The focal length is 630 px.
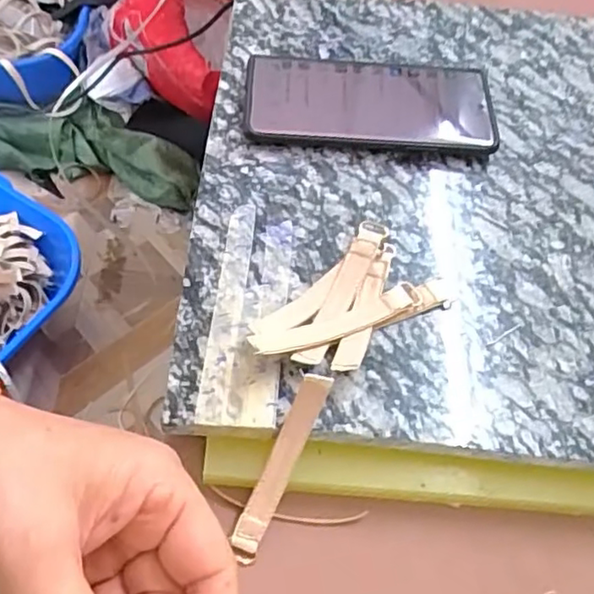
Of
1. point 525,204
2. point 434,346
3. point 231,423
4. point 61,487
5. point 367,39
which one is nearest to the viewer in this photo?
point 61,487

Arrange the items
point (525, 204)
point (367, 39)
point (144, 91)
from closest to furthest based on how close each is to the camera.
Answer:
1. point (525, 204)
2. point (367, 39)
3. point (144, 91)

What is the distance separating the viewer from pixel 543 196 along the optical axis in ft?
1.293

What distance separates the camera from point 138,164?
4.034 ft

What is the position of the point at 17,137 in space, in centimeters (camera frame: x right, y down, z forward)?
(-56.4, -32.2, 123.6)

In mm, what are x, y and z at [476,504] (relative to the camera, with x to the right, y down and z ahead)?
(91, 105, 325)

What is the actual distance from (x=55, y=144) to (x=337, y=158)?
101.0 cm

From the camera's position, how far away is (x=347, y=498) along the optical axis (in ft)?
1.062

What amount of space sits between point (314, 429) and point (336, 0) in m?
0.328

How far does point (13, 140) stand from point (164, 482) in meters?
1.213

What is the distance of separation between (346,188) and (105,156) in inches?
38.56

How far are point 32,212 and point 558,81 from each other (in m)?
0.867

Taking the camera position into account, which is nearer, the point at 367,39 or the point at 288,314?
the point at 288,314

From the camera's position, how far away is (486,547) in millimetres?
322

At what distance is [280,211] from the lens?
36.9 centimetres

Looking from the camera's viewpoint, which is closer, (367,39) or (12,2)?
(367,39)

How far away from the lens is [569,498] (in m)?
0.321

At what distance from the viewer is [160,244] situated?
1.218 metres

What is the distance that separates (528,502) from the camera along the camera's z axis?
32.0cm

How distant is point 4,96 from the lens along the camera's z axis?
118.7 centimetres

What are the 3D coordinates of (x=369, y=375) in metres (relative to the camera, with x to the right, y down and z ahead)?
(0.037, 0.040, 0.323)

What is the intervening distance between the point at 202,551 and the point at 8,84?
3.894 ft

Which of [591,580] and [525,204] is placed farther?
[525,204]
